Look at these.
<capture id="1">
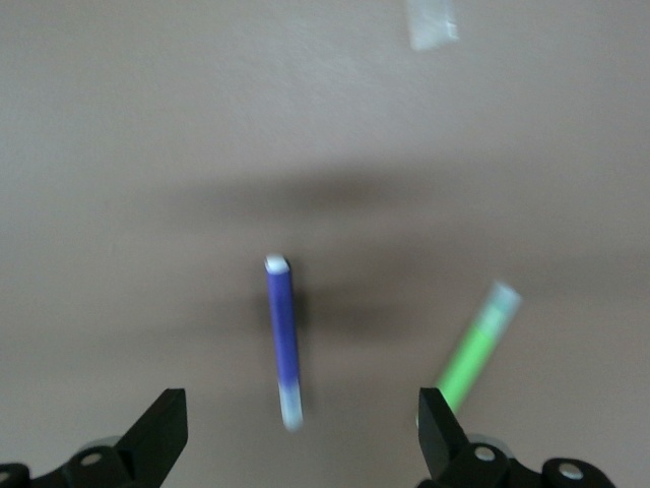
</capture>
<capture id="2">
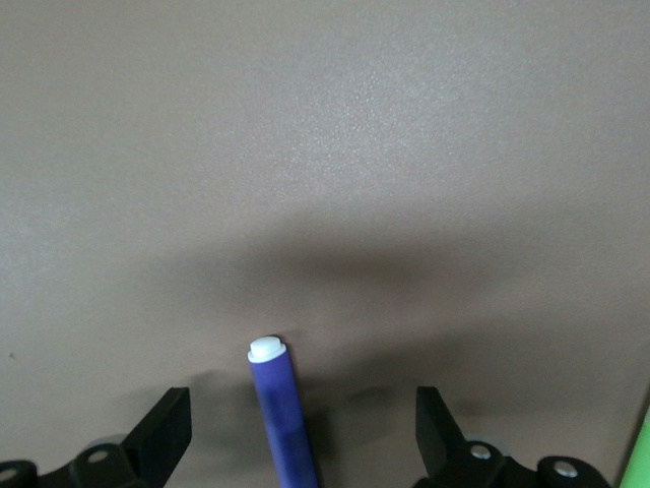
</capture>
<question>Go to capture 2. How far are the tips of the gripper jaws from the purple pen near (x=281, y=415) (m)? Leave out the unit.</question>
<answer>0.014</answer>
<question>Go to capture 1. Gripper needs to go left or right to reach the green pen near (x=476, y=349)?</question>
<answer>right</answer>
